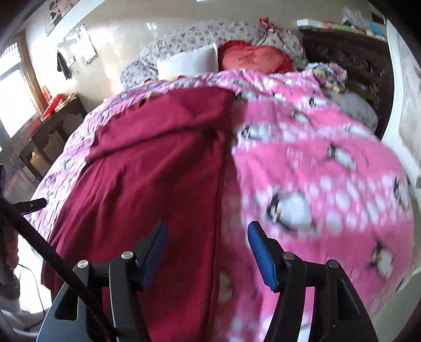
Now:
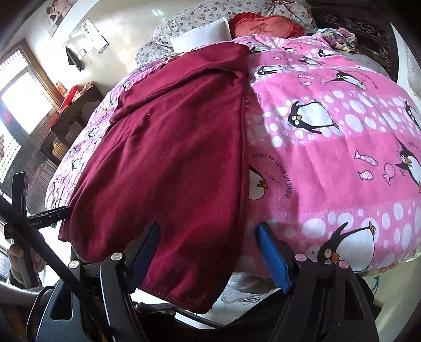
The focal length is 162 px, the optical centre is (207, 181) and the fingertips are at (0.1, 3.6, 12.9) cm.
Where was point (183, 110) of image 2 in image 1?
[157, 183]
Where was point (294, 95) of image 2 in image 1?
[277, 180]
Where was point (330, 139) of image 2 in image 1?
[304, 241]
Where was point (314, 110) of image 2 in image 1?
[296, 205]
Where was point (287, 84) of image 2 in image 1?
[273, 164]
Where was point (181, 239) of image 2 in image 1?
[160, 327]
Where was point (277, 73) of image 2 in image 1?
[263, 143]
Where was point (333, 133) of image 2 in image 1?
[309, 235]
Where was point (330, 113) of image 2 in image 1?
[312, 210]
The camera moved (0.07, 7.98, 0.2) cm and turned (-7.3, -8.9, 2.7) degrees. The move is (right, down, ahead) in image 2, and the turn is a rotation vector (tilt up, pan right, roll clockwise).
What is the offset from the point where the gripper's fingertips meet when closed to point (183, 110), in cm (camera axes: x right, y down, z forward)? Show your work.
Same point in image 1: (157, 183)
Lens distortion: too large to triangulate
Depth ≈ 20.9 cm
Right of the camera ≈ -3.4 cm
Down from the camera ≈ -9.9 cm
Offset = (right, down, depth) − fingertips = (-3.4, -9.9, 20.9) − (0.1, 3.6, 12.9) = (-3.5, -13.5, 8.0) cm
If I closed now, would that point be between the fingertips? no
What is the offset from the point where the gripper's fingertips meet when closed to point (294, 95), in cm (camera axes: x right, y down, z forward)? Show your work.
Same point in image 1: (277, 180)
Lens distortion: too large to triangulate
Depth ≈ 15.9 cm
Right of the camera ≈ 10.8 cm
Down from the camera ≈ -10.7 cm
Offset = (right, down, depth) − fingertips = (10.8, -10.7, 15.9) − (0.1, 3.6, 12.9) = (10.7, -14.3, 3.0) cm
If I closed now, would that point be between the fingertips? no
